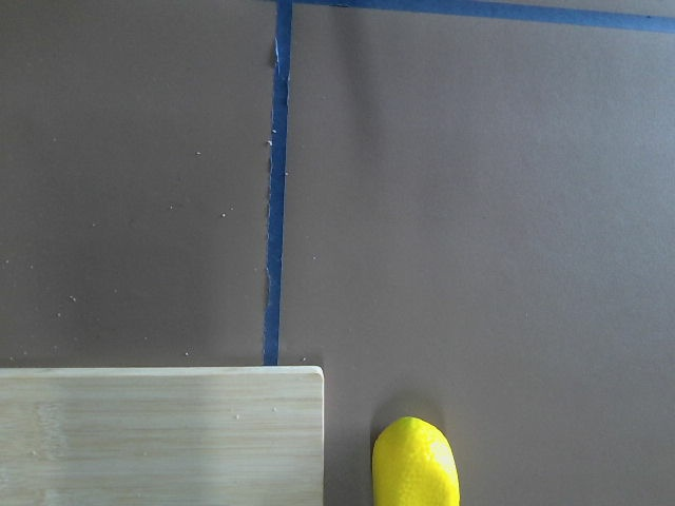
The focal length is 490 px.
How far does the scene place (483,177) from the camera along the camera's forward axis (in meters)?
0.330

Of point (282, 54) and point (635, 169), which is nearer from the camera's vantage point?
point (282, 54)

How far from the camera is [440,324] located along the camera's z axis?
334mm

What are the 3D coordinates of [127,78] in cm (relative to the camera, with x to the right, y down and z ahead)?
(-13.5, -11.1, 31.1)

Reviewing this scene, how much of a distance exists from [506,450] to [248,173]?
10.32 inches

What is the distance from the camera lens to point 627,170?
336 mm

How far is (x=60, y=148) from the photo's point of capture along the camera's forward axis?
0.311 m

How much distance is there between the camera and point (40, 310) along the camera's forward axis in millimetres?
316

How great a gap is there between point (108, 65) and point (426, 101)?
0.678 feet

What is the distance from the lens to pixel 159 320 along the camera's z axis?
32.2 centimetres

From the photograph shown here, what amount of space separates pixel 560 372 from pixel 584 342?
0.027m

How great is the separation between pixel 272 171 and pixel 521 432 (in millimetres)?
250

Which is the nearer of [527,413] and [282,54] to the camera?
[282,54]

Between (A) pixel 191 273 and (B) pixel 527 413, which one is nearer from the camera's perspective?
(A) pixel 191 273

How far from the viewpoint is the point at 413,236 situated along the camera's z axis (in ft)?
1.079

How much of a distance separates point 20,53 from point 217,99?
12.6cm

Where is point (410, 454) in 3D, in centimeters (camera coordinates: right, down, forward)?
(4.5, 12.5, 29.7)

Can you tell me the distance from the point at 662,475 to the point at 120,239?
0.416 metres

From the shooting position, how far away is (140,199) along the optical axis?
1.037 feet

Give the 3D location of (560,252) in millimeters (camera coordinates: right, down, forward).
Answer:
(154, 1, 337)

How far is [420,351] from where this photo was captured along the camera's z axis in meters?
0.334
